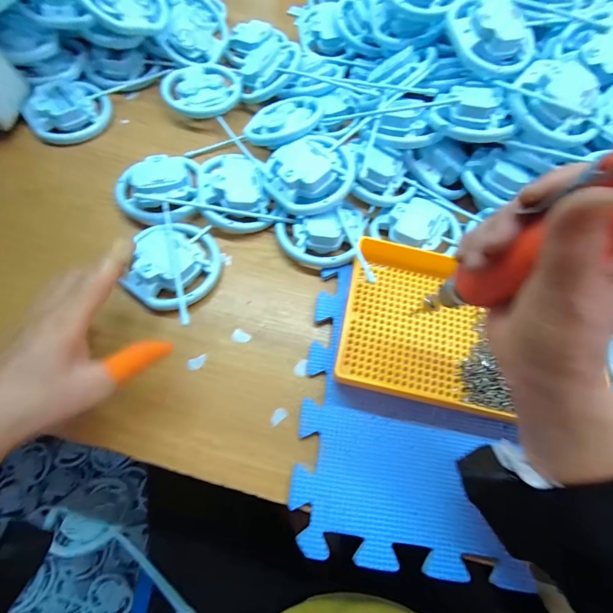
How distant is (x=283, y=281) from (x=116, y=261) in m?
0.164

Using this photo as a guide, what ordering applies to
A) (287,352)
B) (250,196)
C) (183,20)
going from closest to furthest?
(287,352)
(250,196)
(183,20)

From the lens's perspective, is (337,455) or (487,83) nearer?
(337,455)

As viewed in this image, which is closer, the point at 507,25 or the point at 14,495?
the point at 507,25

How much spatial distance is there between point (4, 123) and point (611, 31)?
0.743m

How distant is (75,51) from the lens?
478 mm

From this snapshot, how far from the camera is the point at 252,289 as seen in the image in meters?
0.350

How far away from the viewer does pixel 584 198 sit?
0.120 metres

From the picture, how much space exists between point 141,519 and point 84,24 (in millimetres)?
693

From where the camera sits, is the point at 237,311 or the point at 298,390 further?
the point at 237,311

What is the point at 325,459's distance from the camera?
0.902ft

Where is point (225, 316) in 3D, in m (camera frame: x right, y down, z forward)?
(-0.086, 0.011, 0.338)

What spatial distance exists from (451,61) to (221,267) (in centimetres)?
36.8

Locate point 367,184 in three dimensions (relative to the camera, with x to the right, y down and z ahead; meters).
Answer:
(0.072, -0.146, 0.376)

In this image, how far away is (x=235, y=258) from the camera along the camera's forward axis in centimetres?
36.1

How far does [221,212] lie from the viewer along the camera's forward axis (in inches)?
14.46

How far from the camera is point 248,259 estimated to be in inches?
14.25

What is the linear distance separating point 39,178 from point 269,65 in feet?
1.224

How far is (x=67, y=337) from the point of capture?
8.30 inches

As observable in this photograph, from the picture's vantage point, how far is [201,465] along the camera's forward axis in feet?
0.910

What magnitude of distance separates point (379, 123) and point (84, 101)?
1.297ft

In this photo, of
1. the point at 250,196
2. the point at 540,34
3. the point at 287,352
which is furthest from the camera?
the point at 540,34

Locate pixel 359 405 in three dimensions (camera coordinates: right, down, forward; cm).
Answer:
(5.0, 9.2, 29.6)
